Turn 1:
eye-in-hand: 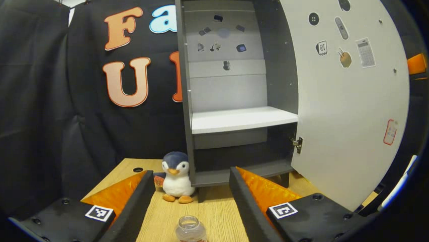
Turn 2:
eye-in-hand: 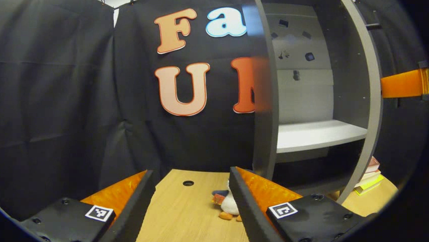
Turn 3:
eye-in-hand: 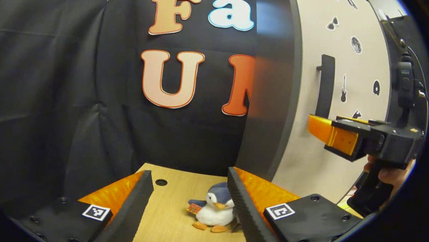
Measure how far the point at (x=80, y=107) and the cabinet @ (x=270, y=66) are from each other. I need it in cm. 90.4 centimetres
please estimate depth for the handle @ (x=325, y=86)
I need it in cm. 22.7 centimetres
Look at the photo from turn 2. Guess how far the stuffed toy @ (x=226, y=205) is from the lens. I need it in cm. 54.0 centimetres
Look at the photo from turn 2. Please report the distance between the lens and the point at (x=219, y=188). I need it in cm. 76.7 centimetres
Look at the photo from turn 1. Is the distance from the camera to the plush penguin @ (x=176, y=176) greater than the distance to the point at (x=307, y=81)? Yes
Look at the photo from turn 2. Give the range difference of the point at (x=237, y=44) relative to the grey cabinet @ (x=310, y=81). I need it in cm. 20.2 centimetres
